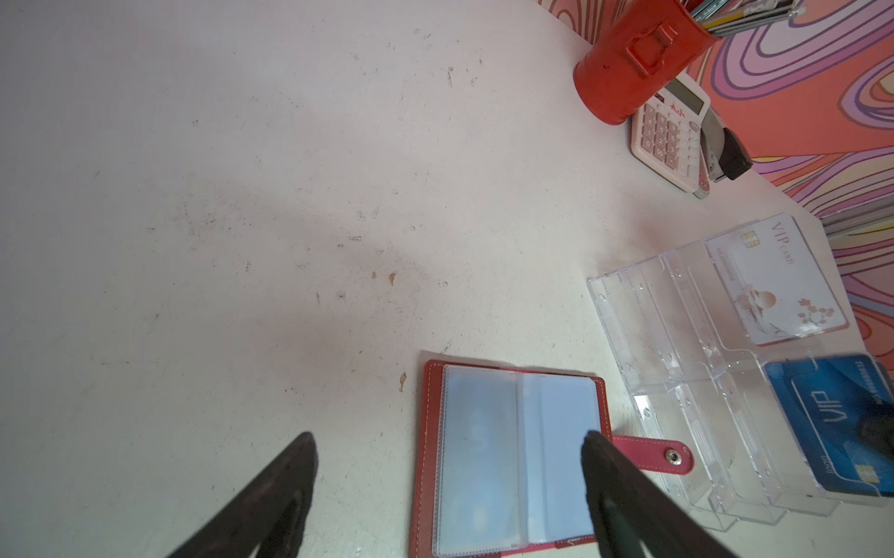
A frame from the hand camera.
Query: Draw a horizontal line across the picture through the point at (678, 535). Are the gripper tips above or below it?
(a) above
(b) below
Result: (a)
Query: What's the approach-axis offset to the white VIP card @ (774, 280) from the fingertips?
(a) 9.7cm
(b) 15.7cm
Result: (b)
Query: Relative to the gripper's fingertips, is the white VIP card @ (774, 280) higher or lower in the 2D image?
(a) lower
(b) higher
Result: (b)
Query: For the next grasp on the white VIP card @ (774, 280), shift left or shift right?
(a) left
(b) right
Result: (b)
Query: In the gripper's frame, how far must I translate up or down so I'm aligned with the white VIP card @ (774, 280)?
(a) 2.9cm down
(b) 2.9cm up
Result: (a)
